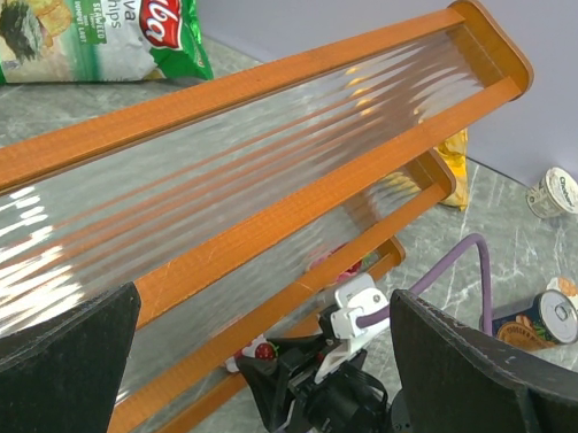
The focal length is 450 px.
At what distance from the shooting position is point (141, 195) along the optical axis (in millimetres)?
237

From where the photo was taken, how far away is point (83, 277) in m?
0.211

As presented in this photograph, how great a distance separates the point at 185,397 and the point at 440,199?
1.168ft

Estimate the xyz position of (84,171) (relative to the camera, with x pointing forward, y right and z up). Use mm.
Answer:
(225, -103, 22)

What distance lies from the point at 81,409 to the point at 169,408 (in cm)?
38.3

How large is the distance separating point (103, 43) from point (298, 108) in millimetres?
343

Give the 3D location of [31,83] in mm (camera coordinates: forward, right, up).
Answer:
(539, -309, 160)

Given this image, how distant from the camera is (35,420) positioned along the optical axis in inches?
3.37

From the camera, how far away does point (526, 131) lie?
30.72 inches

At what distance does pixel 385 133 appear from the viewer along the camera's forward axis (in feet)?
1.110

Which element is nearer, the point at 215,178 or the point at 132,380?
the point at 215,178

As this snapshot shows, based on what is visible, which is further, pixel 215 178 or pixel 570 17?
pixel 570 17

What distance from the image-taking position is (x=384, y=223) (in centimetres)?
47.0

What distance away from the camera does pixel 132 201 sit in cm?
23.4

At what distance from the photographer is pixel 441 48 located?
415mm

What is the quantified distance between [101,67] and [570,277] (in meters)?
0.842

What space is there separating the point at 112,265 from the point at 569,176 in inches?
34.67

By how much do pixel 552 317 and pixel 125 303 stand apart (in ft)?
2.013

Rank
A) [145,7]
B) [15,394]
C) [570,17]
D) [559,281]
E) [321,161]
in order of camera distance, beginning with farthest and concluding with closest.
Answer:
[559,281], [570,17], [145,7], [321,161], [15,394]

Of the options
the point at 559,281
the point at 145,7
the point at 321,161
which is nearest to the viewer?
the point at 321,161

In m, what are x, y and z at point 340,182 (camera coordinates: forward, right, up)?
(0.281, 0.032, 0.021)

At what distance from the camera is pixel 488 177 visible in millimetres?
842
